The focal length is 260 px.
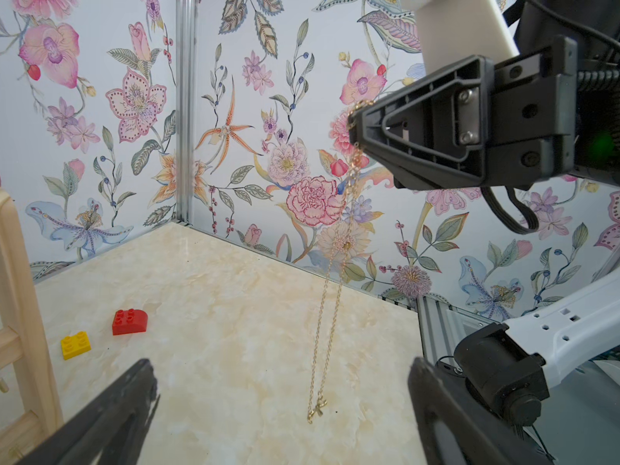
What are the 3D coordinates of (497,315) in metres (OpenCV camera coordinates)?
(0.441, 0.185, 0.677)

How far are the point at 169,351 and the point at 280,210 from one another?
0.442 m

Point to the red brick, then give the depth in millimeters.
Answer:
[129,321], 397 millimeters

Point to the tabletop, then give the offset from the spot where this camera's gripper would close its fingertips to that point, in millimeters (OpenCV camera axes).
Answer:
(236, 282), offset (-158, 57, 483)

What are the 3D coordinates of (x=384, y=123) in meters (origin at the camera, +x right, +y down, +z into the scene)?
(0.035, -0.049, 0.128)

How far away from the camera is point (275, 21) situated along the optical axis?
0.588 metres

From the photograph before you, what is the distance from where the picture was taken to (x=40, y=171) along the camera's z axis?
16.89 inches

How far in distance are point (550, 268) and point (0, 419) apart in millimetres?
938

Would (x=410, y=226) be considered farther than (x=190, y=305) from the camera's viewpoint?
Yes

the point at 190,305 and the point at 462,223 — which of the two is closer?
the point at 190,305

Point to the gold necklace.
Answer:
(335, 316)

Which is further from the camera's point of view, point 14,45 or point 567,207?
point 567,207

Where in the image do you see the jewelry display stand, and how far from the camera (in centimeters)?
(7,290), 15.6 centimeters

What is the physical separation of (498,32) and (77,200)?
2.291ft

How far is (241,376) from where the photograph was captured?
1.280 feet

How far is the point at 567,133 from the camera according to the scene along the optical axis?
0.451 feet

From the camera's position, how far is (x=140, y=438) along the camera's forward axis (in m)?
0.083

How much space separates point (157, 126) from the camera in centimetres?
65.4

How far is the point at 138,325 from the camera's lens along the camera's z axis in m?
0.403

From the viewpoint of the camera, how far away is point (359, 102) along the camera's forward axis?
1.900ft

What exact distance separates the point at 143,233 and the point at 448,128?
78.7cm
